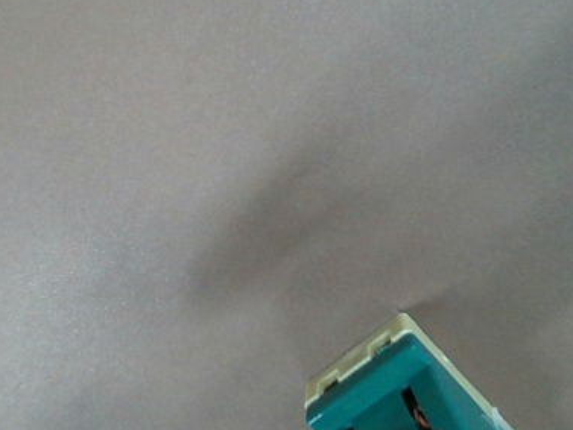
What's the range from the camera to the point at (102, 313)?
Options: 67 millimetres | 210 millimetres | 118 millimetres
210 millimetres

What's the range from the camera to the point at (370, 263)?
Options: 327 millimetres | 198 millimetres | 72 millimetres | 120 millimetres
198 millimetres

Checking: how far is the point at (326, 382) from my camera right now?
Options: 141 millimetres | 202 millimetres | 98 millimetres
202 millimetres

Give the 3D distance separating the point at (312, 380) and the point at (370, 263).
Options: 32 millimetres | 47 millimetres
47 millimetres

How far apart, point to point, are the point at (326, 382) and the point at (333, 391)?
12 millimetres

